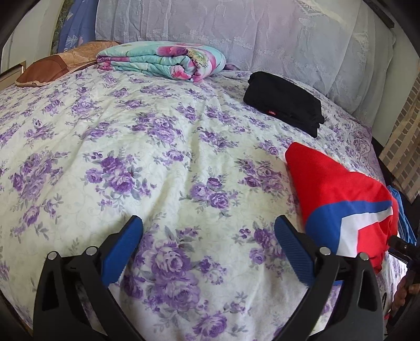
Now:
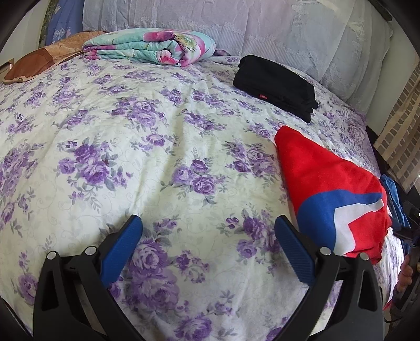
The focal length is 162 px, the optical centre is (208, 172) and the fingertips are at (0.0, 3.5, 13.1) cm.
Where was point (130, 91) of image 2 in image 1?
[148, 106]
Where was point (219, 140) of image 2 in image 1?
[232, 157]
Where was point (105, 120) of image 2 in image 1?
[126, 134]
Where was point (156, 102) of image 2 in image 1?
[174, 119]
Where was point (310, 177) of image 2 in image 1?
[318, 189]
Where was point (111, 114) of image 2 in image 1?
[132, 129]
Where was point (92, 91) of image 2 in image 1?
[110, 103]
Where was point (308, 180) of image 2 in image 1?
[317, 192]
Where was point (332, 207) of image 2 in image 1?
[339, 217]
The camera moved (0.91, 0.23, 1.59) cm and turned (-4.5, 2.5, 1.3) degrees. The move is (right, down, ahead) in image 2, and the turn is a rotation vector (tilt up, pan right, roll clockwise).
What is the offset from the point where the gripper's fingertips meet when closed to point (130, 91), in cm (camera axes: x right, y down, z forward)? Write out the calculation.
In image 1: (148, 106)
Lens distortion: too large to triangulate
Depth by eye ≈ 19.8 cm
Right of the camera ≈ -11.5 cm
Down from the camera ≈ -12.1 cm
From the fingertips = (right, down, depth) - fingertips = (-11.5, -12.1, 19.8) - (0.0, 3.5, 13.1) = (-11.5, -15.6, 6.7) cm
Between the fingers? no
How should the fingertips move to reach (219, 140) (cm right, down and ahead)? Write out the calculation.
In image 1: (232, 157)
Lens distortion: small
With the camera's turn undone = (232, 157) rotated by (4.5, -2.5, -1.3) degrees = (225, 144)
Shift in x = 225 - 219 = 6 px, too small to triangulate
Depth by eye ≈ 19.5 cm
Right of the camera = (x - centre x) · depth / focal length = (219 - 208) · 19.5 / 162 = 1.3 cm
Down from the camera = (y - centre y) · depth / focal length = (140 - 172) · 19.5 / 162 = -3.9 cm
From the fingertips = (right, down, depth) - fingertips = (1.3, -3.9, 19.5) - (0.0, 3.5, 13.1) = (1.3, -7.4, 6.4) cm
Between the fingers? no
